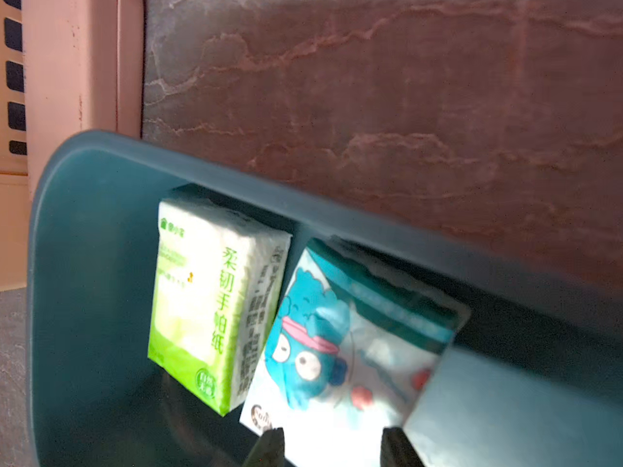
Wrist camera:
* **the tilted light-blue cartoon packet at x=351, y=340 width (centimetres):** 5
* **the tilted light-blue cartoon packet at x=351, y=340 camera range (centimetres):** 10
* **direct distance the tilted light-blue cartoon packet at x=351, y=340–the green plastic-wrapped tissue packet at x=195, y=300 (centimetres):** 7
